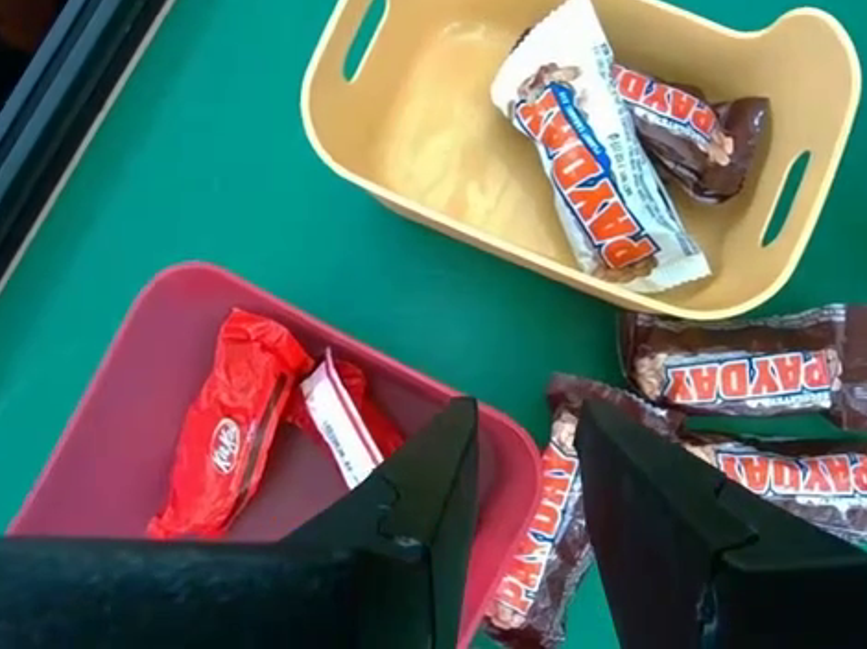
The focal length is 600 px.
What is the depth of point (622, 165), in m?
0.198
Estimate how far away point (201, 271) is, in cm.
17.2
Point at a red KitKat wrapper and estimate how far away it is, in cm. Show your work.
Location: (259, 362)
Opposite edges: (187, 418), (267, 450)
Span in pixels = sqrt((267 - 187)^2 + (450 - 418)^2) = 86 px
Physical span ≈ 3.1 cm
Distance = focal length * physical span / span in pixels = 600 * 3.1 / 86 = 21.6 cm
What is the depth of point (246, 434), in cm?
20.7
